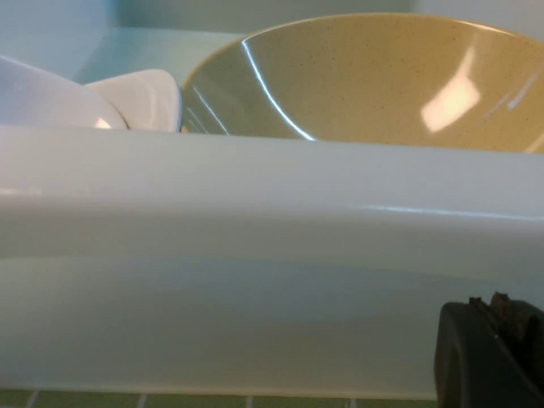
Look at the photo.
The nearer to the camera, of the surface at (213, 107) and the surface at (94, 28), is the surface at (213, 107).
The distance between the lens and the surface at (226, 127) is 31.6 cm.
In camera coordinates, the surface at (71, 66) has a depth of 49.4 cm.
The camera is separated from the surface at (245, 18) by 59.1 cm.
